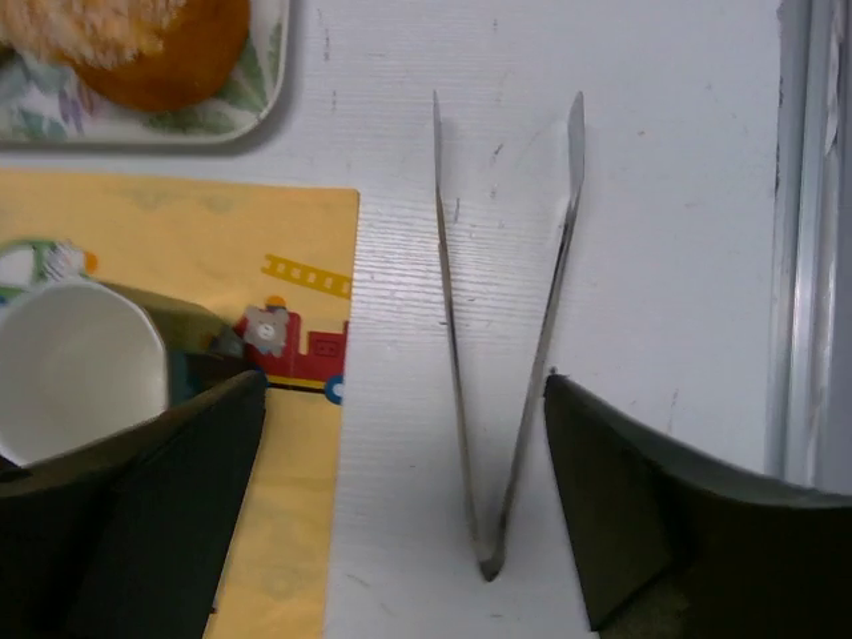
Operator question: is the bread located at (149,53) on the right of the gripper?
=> no
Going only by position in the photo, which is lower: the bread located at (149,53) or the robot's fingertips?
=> the robot's fingertips
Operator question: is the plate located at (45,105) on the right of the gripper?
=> no
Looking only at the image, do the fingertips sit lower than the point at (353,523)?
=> no
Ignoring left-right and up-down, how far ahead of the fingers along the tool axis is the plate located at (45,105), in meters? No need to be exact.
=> approx. 0.25m
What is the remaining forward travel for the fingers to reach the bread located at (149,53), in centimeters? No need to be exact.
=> approx. 20cm
